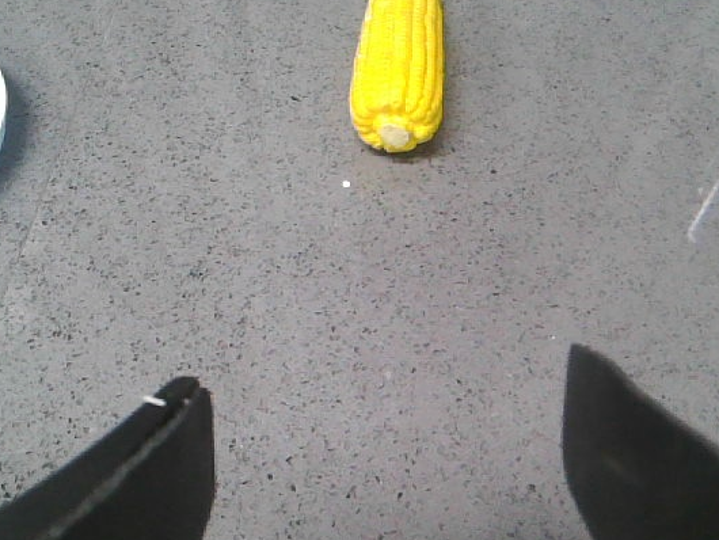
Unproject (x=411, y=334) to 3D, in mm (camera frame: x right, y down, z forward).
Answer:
(24, 30, 310)

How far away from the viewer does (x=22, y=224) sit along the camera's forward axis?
0.341 meters

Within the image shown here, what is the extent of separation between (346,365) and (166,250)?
109 millimetres

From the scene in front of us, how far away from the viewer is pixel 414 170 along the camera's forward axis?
36.8cm

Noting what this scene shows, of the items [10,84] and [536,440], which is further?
[10,84]

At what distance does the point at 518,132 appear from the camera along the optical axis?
1.270ft

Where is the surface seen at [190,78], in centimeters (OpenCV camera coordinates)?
(-10.3, -11.7, 40.7)

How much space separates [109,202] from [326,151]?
4.63 inches

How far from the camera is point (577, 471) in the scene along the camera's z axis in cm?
11.3

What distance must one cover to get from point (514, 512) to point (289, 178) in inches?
7.88

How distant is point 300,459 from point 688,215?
23.8 centimetres

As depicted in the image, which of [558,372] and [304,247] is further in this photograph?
[304,247]

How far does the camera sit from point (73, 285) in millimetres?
322

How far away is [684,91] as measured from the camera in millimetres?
410

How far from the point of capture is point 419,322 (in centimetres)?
31.4

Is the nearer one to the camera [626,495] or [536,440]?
[626,495]

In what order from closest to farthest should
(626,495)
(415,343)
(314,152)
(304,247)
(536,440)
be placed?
(626,495)
(536,440)
(415,343)
(304,247)
(314,152)

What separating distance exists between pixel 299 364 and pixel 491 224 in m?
0.125

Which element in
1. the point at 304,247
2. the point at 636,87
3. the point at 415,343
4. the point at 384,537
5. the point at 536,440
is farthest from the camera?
the point at 636,87

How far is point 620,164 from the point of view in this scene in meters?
0.373

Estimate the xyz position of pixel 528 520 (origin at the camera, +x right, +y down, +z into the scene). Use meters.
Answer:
(0.066, 0.097, 0.264)

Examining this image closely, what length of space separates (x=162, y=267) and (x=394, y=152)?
141 mm

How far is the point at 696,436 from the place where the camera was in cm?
8.8
